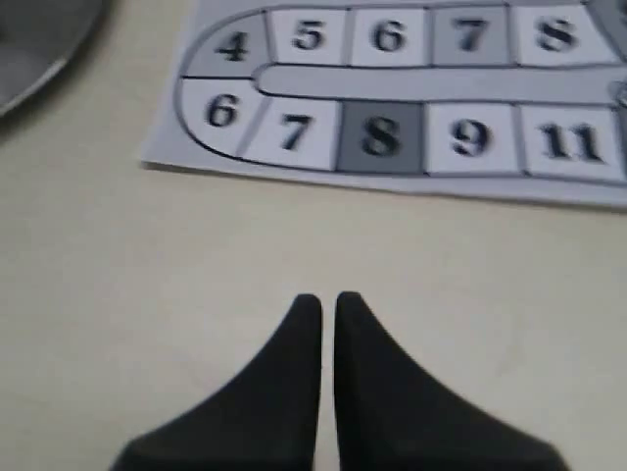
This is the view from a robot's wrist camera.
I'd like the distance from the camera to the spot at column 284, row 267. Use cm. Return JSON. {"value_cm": 23.4}
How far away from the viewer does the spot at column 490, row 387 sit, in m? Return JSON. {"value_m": 0.198}
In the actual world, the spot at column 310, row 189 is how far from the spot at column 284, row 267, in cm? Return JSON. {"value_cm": 4.4}
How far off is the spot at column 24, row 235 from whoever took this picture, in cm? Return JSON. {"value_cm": 26.4}
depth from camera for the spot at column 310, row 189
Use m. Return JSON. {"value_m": 0.251}
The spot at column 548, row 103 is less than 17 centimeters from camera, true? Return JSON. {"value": false}
